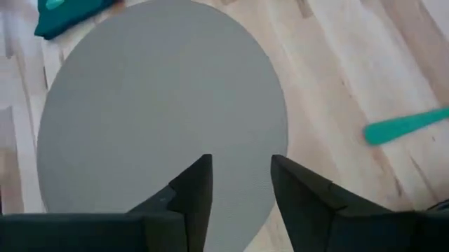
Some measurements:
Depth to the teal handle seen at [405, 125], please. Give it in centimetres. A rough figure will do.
21 cm.

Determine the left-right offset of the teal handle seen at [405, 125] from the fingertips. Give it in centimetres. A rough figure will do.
Right: 16 cm.

